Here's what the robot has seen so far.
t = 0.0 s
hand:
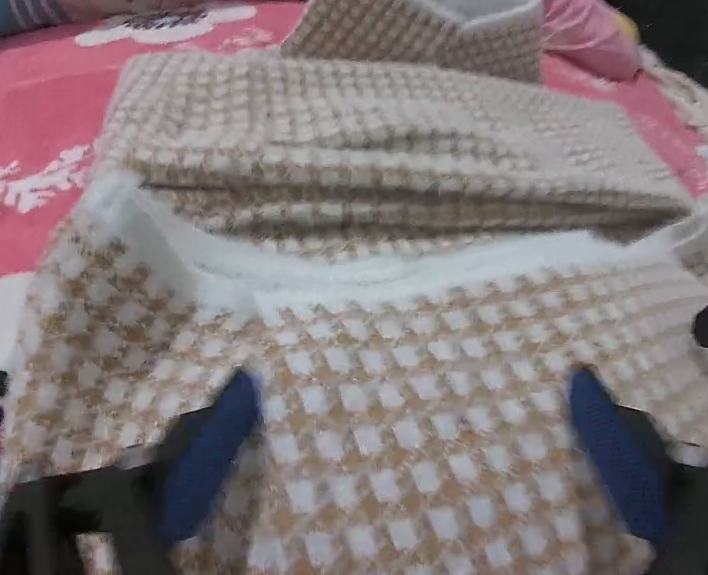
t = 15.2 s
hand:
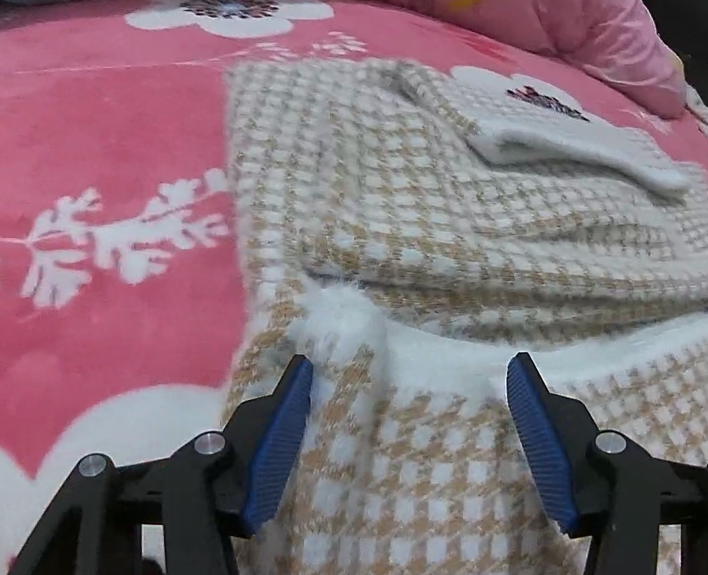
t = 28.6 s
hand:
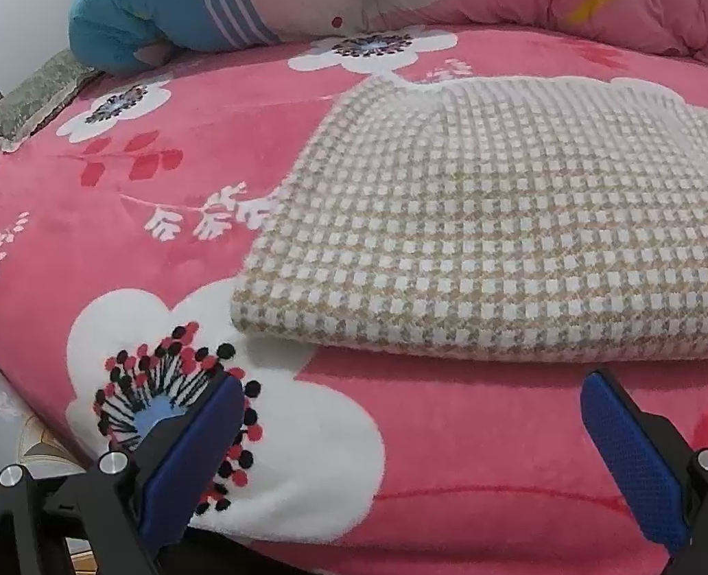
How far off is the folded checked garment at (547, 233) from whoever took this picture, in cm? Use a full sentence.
The depth of the folded checked garment at (547, 233) is 21.3 cm.

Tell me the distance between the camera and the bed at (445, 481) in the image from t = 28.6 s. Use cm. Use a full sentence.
The distance from the camera to the bed at (445, 481) in the image from t = 28.6 s is 18.5 cm.

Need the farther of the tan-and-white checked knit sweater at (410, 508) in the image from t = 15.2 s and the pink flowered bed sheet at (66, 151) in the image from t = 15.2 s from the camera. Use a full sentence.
As for the tan-and-white checked knit sweater at (410, 508) in the image from t = 15.2 s and the pink flowered bed sheet at (66, 151) in the image from t = 15.2 s, the farther away is the pink flowered bed sheet.

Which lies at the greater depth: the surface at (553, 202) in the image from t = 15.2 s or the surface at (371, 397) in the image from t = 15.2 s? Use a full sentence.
Checking the surface at (553, 202) in the image from t = 15.2 s against the surface at (371, 397) in the image from t = 15.2 s, the farther from the camera turns out to be the surface at (553, 202) in the image from t = 15.2 s.

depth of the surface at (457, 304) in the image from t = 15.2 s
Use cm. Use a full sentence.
Looking through the camera, the surface at (457, 304) in the image from t = 15.2 s is about 15.9 cm away.

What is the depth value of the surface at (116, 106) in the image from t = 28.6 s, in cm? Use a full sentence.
The camera sees the surface at (116, 106) in the image from t = 28.6 s at a depth of 52.7 cm.

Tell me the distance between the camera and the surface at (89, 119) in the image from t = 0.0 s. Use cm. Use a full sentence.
The depth of the surface at (89, 119) in the image from t = 0.0 s is 23.8 cm.

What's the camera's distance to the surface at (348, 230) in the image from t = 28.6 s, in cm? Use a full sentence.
Looking through the camera, the surface at (348, 230) in the image from t = 28.6 s is about 24.4 cm away.

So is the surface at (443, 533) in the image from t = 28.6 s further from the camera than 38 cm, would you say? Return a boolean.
false

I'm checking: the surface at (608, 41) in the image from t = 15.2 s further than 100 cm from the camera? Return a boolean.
false

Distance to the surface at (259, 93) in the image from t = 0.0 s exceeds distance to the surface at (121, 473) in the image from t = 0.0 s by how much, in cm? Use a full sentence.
The surface at (259, 93) in the image from t = 0.0 s is more remote from the camera than the surface at (121, 473) in the image from t = 0.0 s by 14.6 cm.

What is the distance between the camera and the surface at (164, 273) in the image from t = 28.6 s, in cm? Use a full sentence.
The surface at (164, 273) in the image from t = 28.6 s sits 26.8 cm from the camera.

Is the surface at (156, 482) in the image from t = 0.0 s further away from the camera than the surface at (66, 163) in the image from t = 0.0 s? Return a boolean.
false

